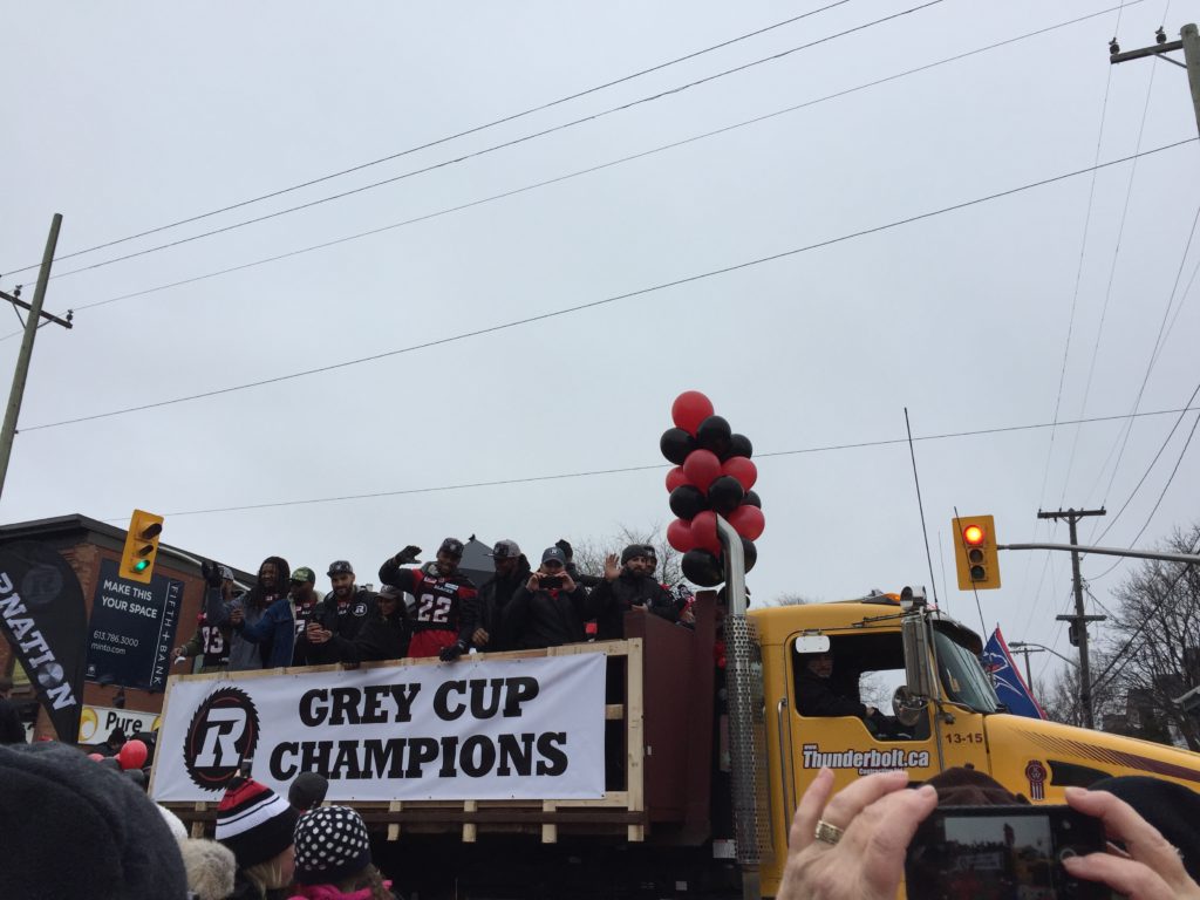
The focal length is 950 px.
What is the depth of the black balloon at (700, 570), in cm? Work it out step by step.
Endpoints: (680, 568), (725, 568)
Real size: about 34.0 cm
Size in the image = 725 - 680 = 45 px
Depth = focal length * real size / size in the image = 950 * 34.0 / 45 = 717.8 cm
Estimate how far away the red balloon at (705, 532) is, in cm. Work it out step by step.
Endpoints: (708, 510), (715, 554)
Real size: about 35.4 cm
Size in the image = sqrt((715 - 708)^2 + (554 - 510)^2) = 45 px
Depth = focal length * real size / size in the image = 950 * 35.4 / 45 = 747.3 cm
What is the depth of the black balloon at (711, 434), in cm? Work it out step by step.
Endpoints: (719, 416), (719, 458)
Real size: about 35.8 cm
Size in the image = 458 - 416 = 42 px
Depth = focal length * real size / size in the image = 950 * 35.8 / 42 = 809.8 cm
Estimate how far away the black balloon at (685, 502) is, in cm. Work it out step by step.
Endpoints: (669, 502), (706, 502)
Real size: about 30.6 cm
Size in the image = 706 - 669 = 37 px
Depth = focal length * real size / size in the image = 950 * 30.6 / 37 = 785.7 cm
